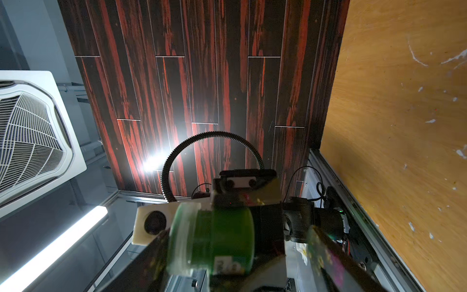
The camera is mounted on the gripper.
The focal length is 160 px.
Query: what's the side-to-side gap from the fingers to the lid near [181, 235]
(in cm) No need to be exact. Answer in a sentence.
Result: Compared with the fingertips, the lid near [181, 235] sits off to the side by 3 cm left.
Query: Can you tell how far the lid near [181, 235] is from the camera? (in cm) No need to be exact. Answer in a sentence.
Result: The lid near [181, 235] appears at a camera distance of 8 cm.
